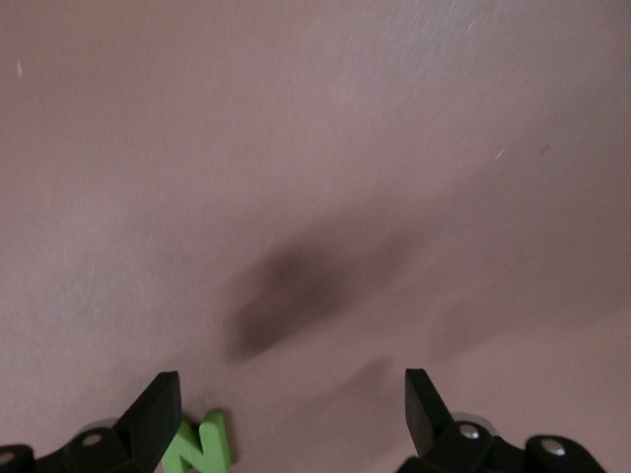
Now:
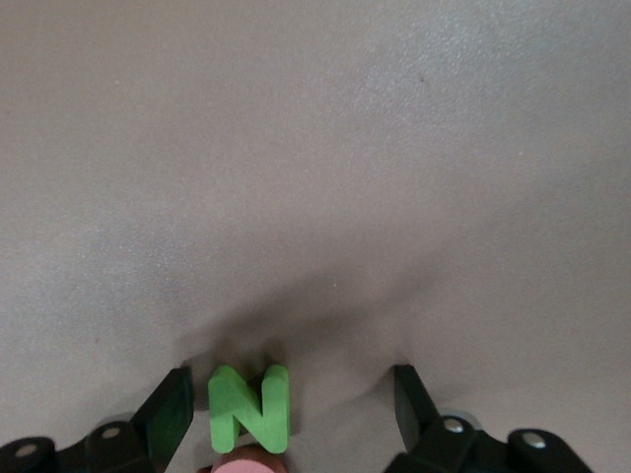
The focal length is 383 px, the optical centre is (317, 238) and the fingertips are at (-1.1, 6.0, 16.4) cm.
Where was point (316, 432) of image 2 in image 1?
[255, 459]
